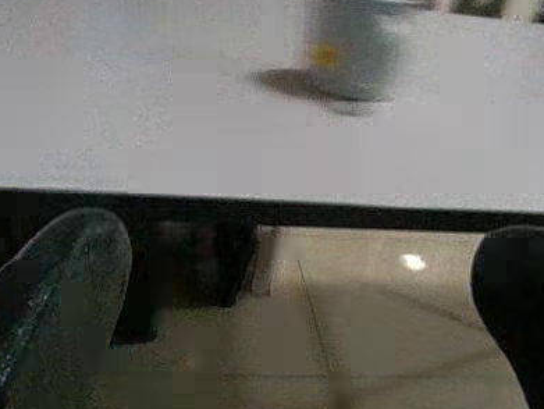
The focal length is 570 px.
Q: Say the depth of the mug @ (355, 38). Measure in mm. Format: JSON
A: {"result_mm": 426}
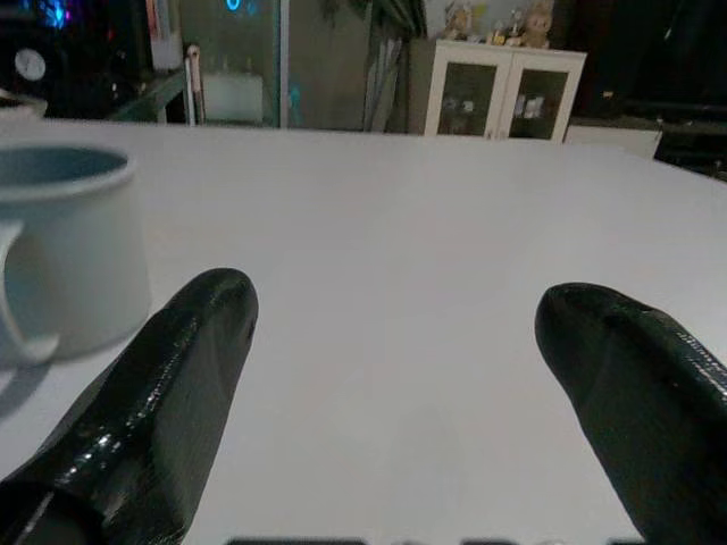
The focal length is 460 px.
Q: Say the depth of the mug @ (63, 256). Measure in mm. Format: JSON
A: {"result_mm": 193}
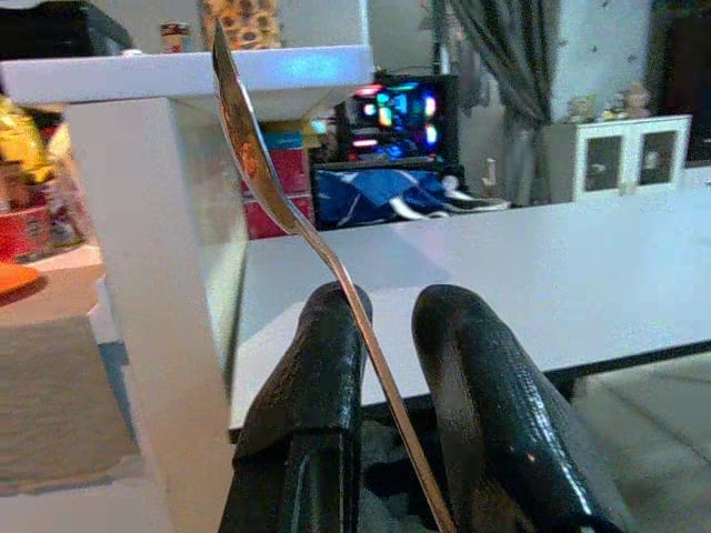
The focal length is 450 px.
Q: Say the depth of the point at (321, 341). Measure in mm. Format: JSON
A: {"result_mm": 76}
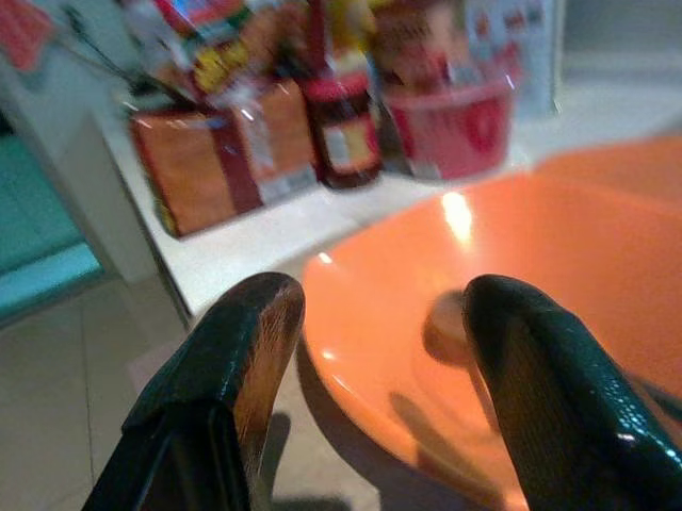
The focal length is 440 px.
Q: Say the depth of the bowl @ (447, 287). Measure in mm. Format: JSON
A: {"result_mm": 256}
